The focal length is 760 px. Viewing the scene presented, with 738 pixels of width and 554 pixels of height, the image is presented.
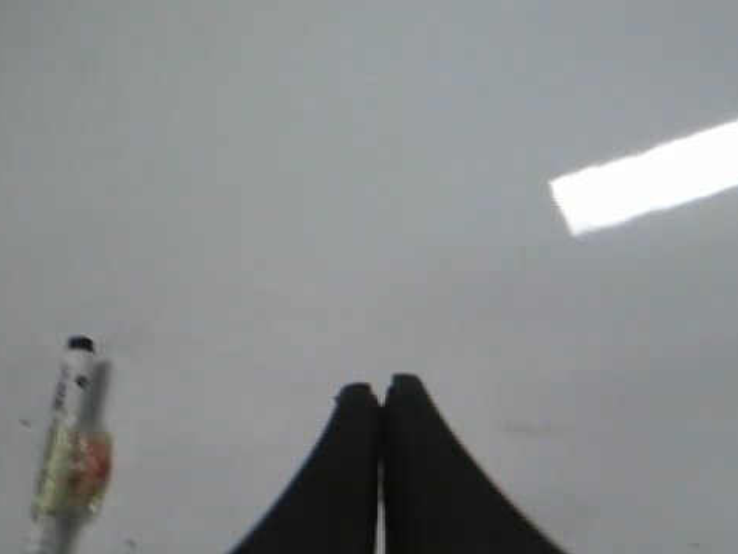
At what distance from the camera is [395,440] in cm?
9.4

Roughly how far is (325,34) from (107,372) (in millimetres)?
237

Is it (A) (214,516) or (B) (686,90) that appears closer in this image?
(B) (686,90)

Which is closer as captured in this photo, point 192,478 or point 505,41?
point 505,41

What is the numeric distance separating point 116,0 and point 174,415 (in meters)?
0.322

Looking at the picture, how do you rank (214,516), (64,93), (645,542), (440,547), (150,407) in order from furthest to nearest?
(64,93), (150,407), (214,516), (645,542), (440,547)

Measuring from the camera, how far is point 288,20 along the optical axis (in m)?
0.459

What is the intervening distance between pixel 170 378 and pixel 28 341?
0.130m

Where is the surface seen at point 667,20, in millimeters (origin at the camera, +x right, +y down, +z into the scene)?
(135, -115, 335)

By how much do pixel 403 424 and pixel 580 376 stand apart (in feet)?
0.764

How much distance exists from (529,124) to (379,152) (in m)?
0.083

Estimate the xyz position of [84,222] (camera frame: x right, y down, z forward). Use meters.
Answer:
(-0.188, -0.037, 0.506)

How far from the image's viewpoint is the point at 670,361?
0.298 metres

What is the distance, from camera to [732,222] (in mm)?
299

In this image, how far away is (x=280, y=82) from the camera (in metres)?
0.449

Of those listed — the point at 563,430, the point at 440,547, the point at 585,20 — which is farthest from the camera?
the point at 585,20

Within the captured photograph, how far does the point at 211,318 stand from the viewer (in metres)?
0.428

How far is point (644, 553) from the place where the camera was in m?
0.285

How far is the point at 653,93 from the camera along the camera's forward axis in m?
0.329

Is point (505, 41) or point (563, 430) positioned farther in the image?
point (505, 41)

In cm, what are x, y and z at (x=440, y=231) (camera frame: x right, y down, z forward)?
(3.5, -2.2, 36.7)

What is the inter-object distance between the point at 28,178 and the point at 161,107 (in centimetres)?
12.6

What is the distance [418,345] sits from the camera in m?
0.357
